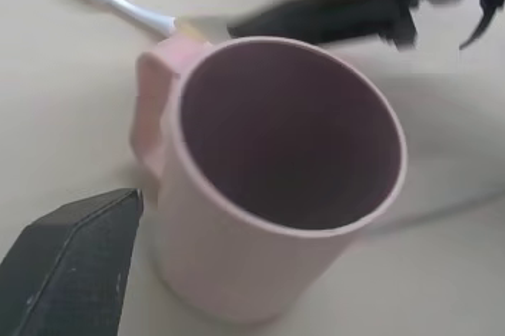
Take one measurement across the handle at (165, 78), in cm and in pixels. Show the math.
Real size: about 6.0 cm
Edge pixels: (136, 158), (182, 34)
Apparent size = sqrt((182 - 136)^2 + (158 - 34)^2) = 132 px
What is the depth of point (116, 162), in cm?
26.1
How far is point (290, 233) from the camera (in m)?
0.17
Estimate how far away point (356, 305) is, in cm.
26.5
